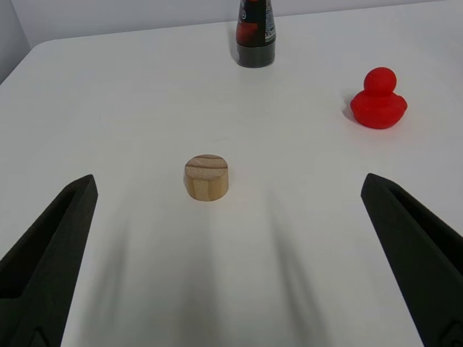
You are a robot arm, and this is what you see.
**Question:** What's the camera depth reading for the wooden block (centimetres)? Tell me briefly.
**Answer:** Somewhere near 25.8cm.

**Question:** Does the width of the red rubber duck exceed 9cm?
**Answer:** No.

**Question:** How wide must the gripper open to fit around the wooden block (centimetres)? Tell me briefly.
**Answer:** roughly 3.1cm

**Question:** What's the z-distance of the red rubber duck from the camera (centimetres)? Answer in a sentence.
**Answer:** I'd estimate 29.8cm.

